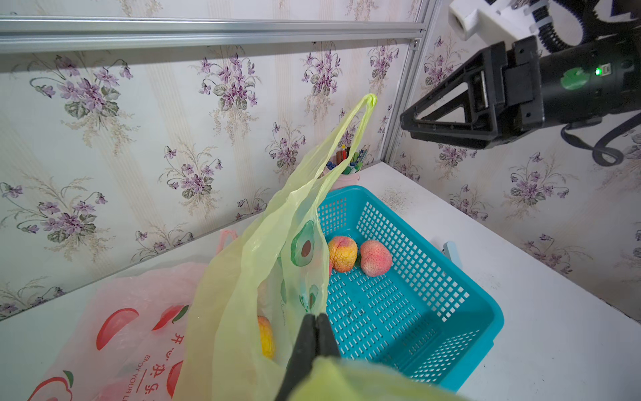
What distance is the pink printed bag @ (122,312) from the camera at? The pink printed bag @ (122,312) sits about 366mm away.
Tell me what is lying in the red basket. The basket is teal rather than red, and it has round, peach-like fruit in it.
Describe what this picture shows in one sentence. A robot's black gripper holds open a pale yellow plastic bag on a white table, beside a pink printed bag and a teal basket with peach-like fruit, while another robot arm hovers near a floral-papered wall.
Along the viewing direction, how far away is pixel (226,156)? 505mm from the camera.
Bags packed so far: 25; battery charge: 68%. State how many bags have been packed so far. 25 bags have been packed so far.
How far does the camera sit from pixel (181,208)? Maybe 491mm.
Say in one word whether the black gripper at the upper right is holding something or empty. Empty.
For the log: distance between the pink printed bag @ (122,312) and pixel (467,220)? It's about 803mm.
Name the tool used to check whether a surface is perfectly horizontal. A spirit level.
